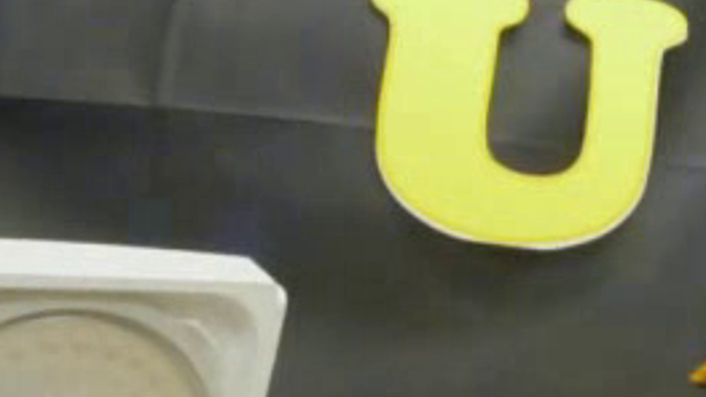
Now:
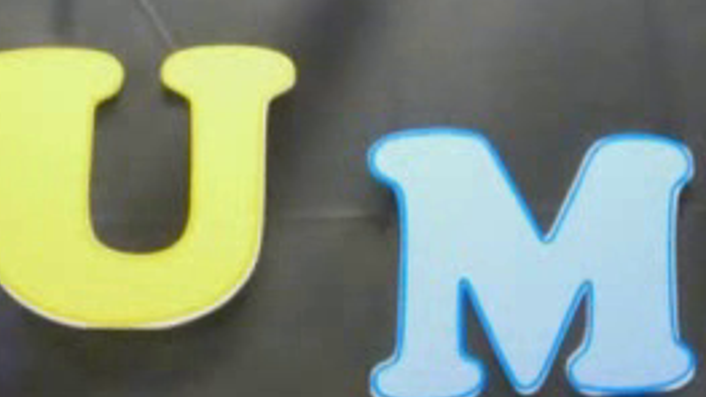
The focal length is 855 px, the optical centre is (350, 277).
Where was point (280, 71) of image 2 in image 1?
[675, 24]
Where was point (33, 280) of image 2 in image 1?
[423, 188]
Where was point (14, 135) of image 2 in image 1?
[418, 47]
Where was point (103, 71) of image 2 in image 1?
out of view
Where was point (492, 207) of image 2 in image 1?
out of view
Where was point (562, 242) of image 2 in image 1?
out of view
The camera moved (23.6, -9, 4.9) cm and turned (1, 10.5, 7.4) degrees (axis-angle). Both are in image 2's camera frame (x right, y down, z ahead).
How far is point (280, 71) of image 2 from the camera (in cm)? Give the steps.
Same point in image 1: (675, 24)
Lens distortion: too large to triangulate
Depth by eye: about 90.7 cm
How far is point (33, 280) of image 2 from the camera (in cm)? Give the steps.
Same point in image 1: (423, 188)
Lens distortion: too large to triangulate
Depth by eye: about 87.1 cm
